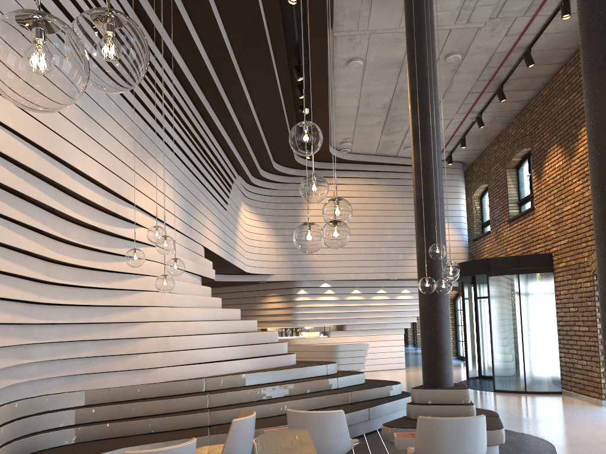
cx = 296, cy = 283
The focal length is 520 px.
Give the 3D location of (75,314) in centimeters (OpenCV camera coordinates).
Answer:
(-223, 31, 525)

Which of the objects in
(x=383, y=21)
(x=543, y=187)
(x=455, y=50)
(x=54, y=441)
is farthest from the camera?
(x=543, y=187)

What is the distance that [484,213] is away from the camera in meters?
15.5

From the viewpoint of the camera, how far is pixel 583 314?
9241 mm

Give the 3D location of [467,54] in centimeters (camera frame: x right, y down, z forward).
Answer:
(298, -401, 913)

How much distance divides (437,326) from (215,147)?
6023mm

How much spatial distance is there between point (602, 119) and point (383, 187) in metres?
12.9

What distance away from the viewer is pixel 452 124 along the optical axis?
1240 centimetres

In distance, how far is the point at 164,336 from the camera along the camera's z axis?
680 centimetres

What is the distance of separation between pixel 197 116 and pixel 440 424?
673 cm

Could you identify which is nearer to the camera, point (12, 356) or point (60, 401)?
point (12, 356)

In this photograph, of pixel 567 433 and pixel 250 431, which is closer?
pixel 250 431

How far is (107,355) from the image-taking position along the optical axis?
5978 millimetres

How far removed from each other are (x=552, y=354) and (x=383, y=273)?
17.8ft

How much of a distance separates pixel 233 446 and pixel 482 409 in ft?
12.4

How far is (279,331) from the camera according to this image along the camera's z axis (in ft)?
51.2

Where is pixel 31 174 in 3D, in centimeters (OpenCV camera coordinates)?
(-193, -79, 378)

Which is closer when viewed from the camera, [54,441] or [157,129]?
[54,441]

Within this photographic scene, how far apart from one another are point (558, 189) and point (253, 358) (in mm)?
6830

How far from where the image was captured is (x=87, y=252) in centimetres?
509

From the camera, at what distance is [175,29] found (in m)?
6.78

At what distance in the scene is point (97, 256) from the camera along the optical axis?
17.2ft

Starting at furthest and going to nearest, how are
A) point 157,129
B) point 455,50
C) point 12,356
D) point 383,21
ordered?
1. point 455,50
2. point 383,21
3. point 157,129
4. point 12,356
